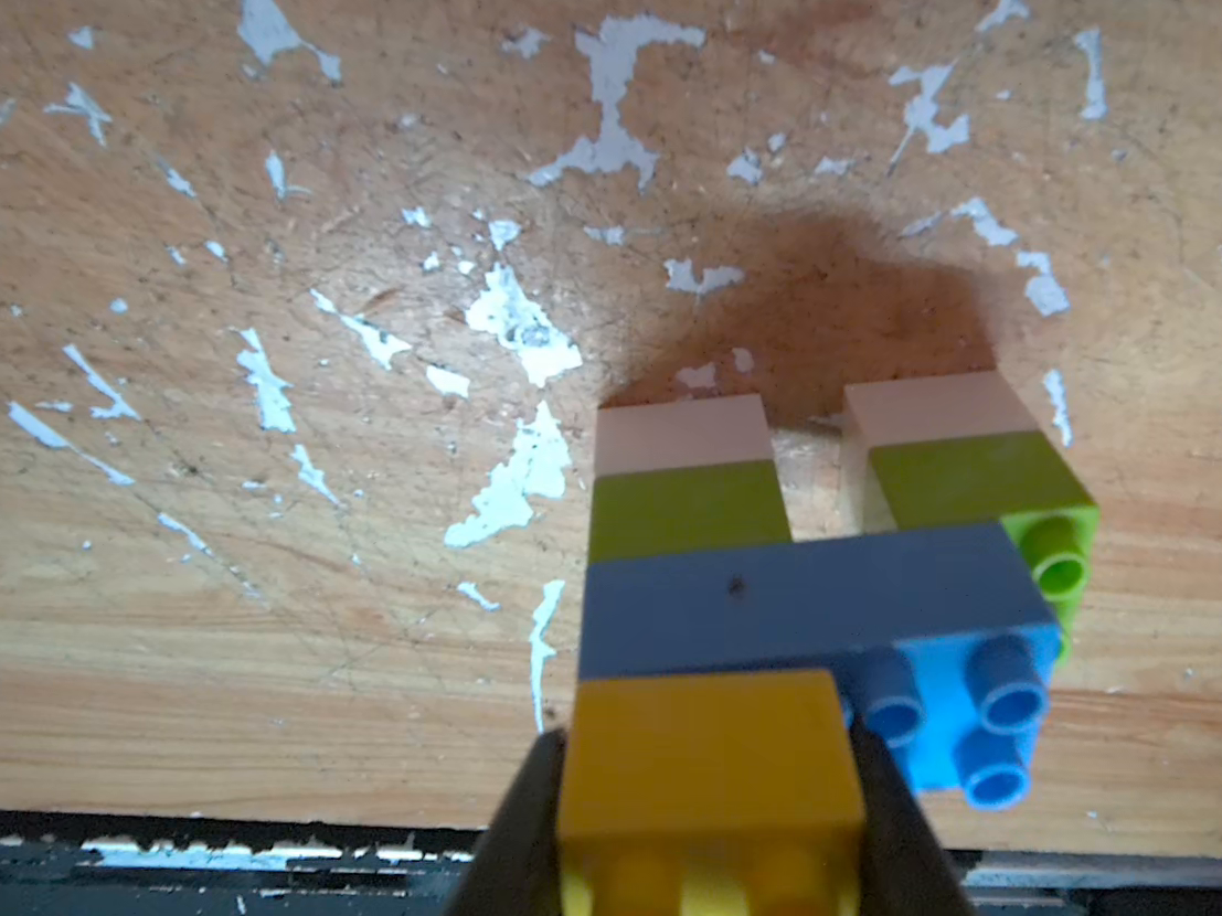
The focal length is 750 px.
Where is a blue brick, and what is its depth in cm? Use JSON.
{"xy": [921, 614], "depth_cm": 9.9}
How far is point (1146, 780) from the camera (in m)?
0.22
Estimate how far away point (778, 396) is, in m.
0.14
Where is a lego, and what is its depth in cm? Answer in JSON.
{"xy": [707, 802], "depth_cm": 7.4}
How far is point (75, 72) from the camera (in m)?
0.11
